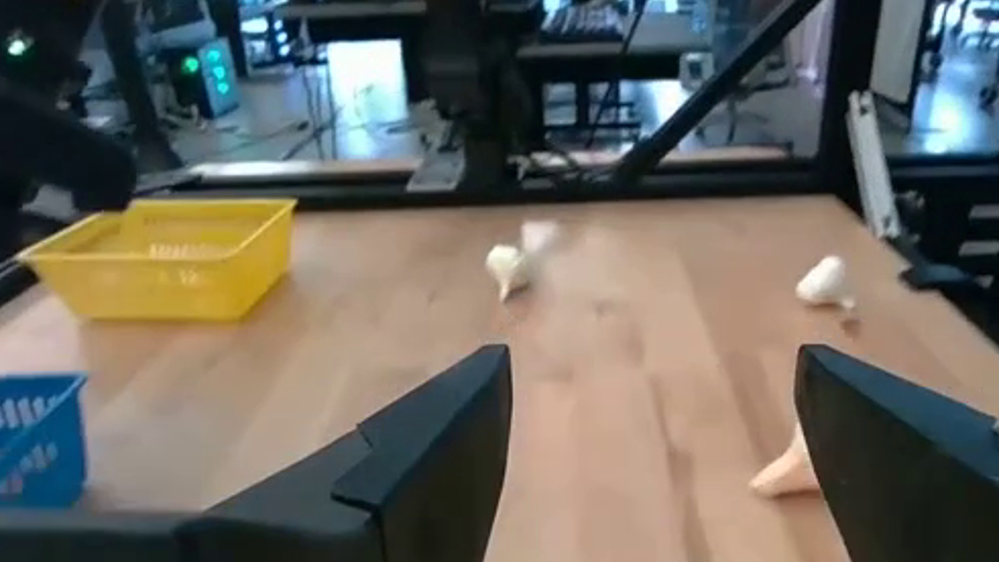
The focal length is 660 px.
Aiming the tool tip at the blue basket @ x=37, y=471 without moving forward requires 26 cm to the left and 13 cm down.
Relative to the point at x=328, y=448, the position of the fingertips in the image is higher.
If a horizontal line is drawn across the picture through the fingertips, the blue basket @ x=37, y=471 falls below it.
